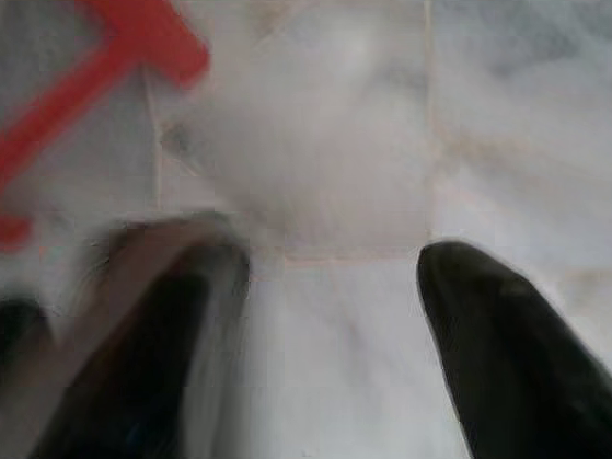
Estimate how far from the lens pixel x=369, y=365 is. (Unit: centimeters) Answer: Approx. 52.7 centimeters.
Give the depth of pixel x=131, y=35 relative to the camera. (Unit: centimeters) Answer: Approx. 38.5 centimeters.
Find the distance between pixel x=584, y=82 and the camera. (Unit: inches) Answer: Approx. 21.3 inches.
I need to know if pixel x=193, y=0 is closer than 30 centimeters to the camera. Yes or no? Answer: No.
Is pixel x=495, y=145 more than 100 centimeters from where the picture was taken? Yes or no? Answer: No.
